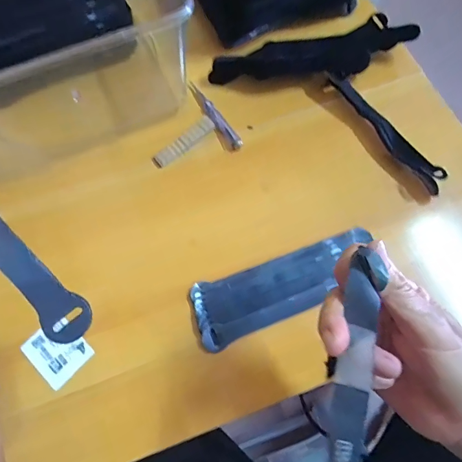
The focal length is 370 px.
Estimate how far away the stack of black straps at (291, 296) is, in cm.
37.9
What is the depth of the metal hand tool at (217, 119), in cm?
46.1
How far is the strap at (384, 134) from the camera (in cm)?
43.0
